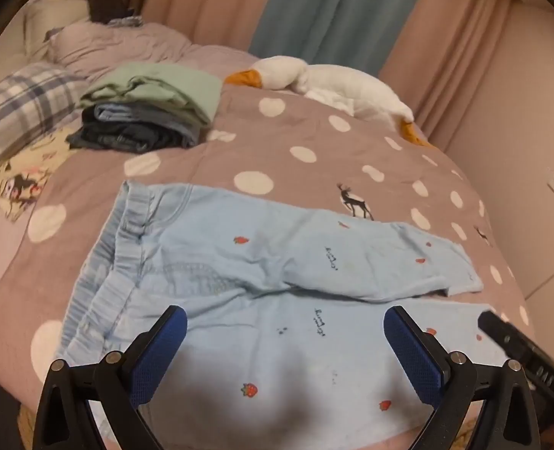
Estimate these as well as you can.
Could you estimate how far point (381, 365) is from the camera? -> 16.4 centimeters
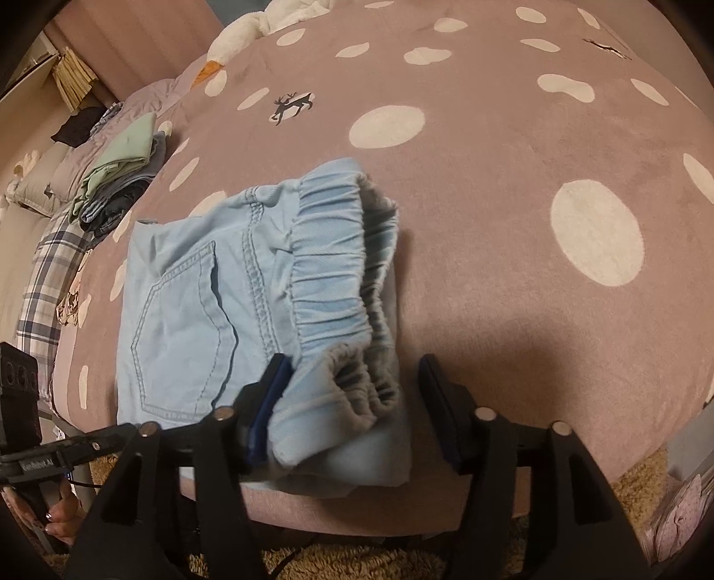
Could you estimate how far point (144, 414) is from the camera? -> 14.0 centimeters
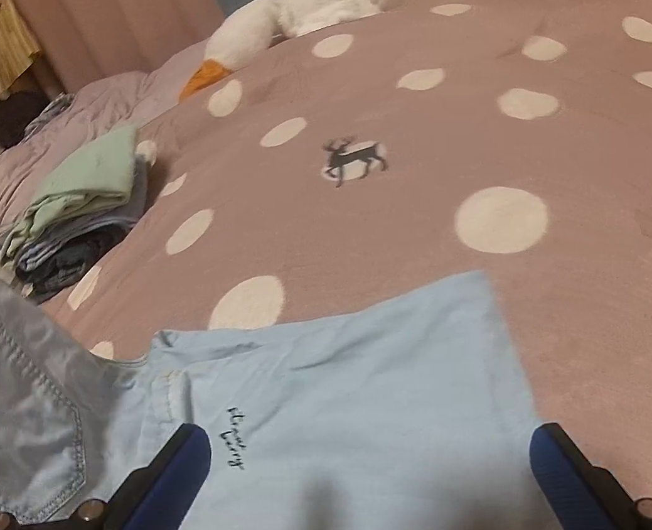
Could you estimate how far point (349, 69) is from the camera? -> 52.6 centimeters
